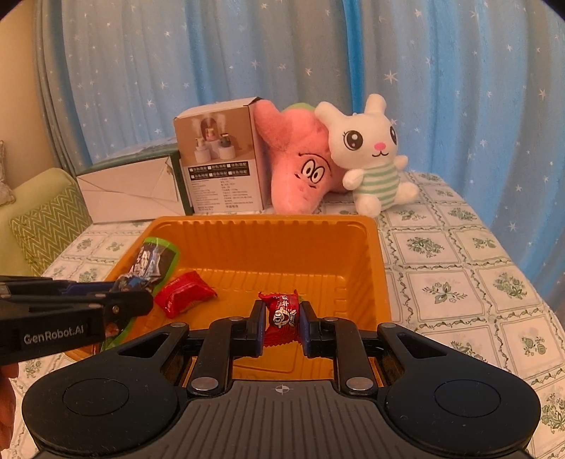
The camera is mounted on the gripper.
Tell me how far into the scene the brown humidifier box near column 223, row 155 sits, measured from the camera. roughly 40.7 centimeters
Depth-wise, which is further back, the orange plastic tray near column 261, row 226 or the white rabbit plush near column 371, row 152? the white rabbit plush
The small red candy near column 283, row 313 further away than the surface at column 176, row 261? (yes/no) no
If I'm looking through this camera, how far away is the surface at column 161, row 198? roughly 44.5 centimeters
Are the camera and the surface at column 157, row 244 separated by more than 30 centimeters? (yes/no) no
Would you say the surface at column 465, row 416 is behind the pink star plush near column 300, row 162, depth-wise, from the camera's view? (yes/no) no
